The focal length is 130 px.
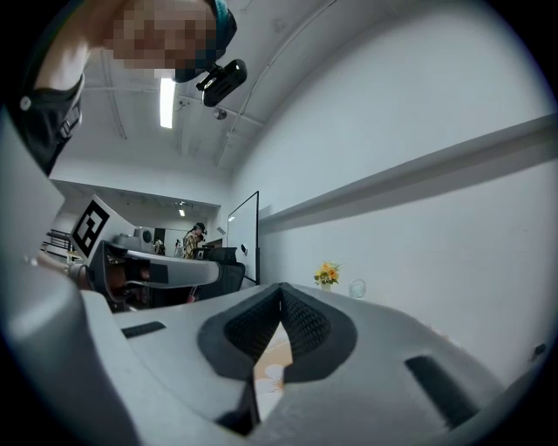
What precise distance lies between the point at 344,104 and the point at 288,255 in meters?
1.296

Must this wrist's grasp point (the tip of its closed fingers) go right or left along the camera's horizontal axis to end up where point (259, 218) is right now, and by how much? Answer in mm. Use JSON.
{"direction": "left", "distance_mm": 244}

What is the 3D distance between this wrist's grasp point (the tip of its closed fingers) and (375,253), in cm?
73.6

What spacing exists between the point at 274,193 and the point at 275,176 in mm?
190

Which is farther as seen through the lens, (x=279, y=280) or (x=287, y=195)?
(x=279, y=280)

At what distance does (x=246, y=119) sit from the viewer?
162.8 centimetres

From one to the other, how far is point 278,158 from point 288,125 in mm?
378

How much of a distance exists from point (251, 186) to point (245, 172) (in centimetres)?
51.6

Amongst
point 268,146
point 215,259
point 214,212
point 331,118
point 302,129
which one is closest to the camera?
point 331,118

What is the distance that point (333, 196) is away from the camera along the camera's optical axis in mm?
816

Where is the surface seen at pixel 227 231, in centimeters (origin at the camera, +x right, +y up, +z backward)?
(-89.2, -20.2, -210.5)

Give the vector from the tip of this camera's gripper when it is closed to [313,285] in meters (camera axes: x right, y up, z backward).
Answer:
(0.251, -0.451, -0.819)

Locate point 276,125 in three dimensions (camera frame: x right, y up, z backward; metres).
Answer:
(-0.057, 1.166, -1.425)

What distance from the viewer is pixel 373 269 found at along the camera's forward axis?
607mm

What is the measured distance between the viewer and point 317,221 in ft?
3.193

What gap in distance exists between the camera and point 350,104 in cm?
63.3

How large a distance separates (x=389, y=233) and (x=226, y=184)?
3286mm

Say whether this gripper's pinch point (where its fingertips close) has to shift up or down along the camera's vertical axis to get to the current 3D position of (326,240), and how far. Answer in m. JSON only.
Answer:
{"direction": "down", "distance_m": 0.100}

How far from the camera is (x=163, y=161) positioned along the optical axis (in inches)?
88.72

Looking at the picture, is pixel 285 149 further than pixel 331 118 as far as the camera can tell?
Yes

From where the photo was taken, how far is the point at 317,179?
0.843 m

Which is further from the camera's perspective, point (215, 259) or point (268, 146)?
point (268, 146)

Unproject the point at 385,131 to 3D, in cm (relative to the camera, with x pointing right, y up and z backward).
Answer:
(52.0, 43.6, -48.0)

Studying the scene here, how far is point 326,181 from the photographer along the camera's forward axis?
30.78 inches

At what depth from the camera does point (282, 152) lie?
48.90 inches

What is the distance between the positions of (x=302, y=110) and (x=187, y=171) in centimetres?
282.1

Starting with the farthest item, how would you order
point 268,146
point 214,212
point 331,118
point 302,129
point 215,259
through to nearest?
point 214,212 > point 268,146 > point 215,259 > point 302,129 > point 331,118
